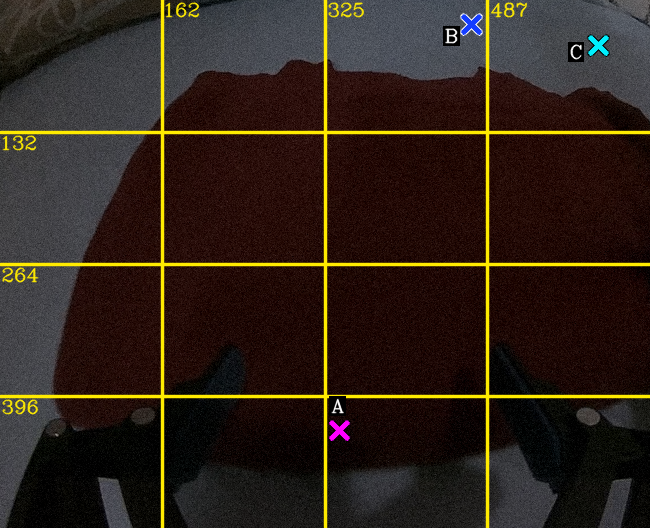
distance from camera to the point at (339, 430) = 12.2 centimetres
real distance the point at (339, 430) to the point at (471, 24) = 44.2 centimetres
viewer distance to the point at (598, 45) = 30.2 centimetres
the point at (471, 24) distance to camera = 31.9 centimetres
